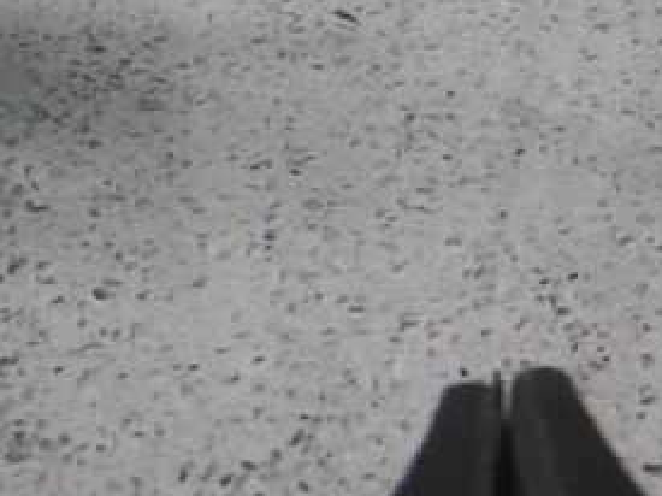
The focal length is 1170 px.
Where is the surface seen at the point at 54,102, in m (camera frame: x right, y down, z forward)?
(-0.052, -0.028, 0.233)

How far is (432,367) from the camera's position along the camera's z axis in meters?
0.177

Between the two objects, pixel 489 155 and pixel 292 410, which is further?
pixel 489 155

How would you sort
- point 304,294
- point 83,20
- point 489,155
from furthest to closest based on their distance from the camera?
point 83,20 > point 489,155 > point 304,294

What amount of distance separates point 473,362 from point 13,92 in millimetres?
111

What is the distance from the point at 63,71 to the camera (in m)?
0.241

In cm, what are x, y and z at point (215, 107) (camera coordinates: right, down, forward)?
(-2.2, -2.7, 23.0)

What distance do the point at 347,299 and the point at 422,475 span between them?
95 millimetres

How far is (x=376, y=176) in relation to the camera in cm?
21.1

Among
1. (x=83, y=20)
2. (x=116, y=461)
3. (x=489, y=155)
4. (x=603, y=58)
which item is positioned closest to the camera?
(x=116, y=461)

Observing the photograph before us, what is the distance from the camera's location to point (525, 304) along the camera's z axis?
185 mm

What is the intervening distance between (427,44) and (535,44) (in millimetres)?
23

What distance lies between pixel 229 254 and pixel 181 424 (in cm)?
3.5

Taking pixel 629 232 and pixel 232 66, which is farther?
pixel 232 66

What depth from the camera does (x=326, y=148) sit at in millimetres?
218

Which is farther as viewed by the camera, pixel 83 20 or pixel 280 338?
pixel 83 20

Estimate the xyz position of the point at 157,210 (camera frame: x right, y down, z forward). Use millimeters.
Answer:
(-29, -7, 208)

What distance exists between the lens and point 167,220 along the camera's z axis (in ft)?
0.676

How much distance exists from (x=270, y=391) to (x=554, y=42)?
10.5 centimetres

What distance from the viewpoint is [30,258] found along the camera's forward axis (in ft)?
0.661

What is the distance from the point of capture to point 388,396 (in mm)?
174

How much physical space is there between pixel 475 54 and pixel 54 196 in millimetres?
86

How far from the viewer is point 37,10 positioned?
0.258 meters
